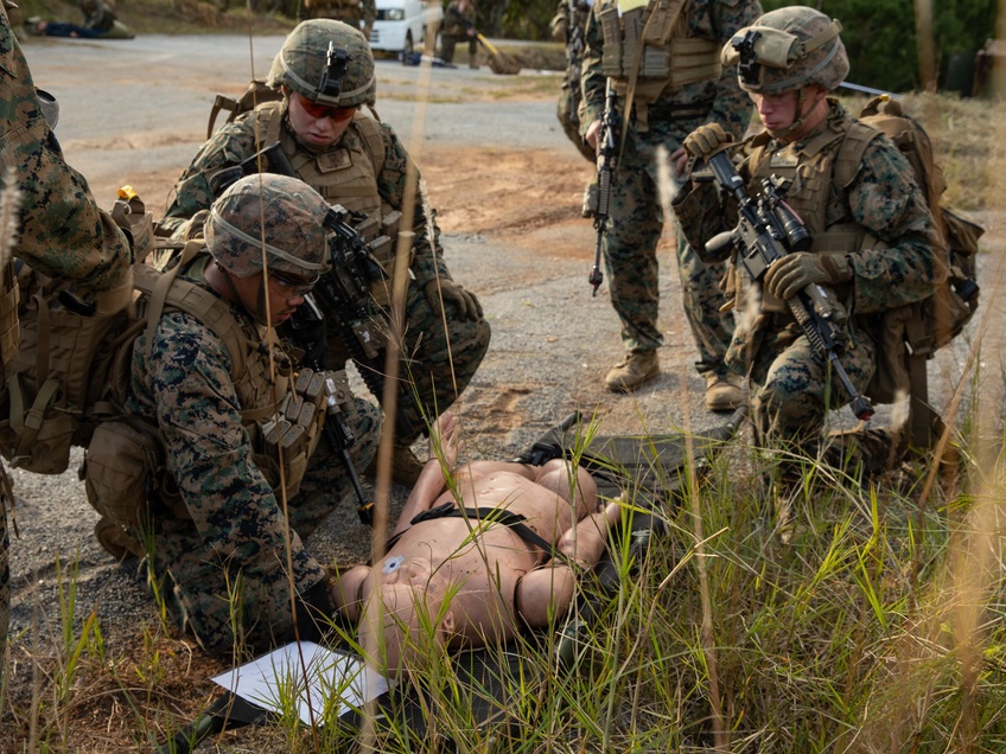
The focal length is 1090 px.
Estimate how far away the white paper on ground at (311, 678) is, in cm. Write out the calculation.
Opposite edges: (212, 680), (388, 688)
Real size ~ 39.5 cm
Size in pixels = sqrt((388 - 212)**2 + (688 - 680)**2) = 176 px
Distance from the camera = focal length * real size / size in pixels = 1090 * 39.5 / 176 = 244.6 cm
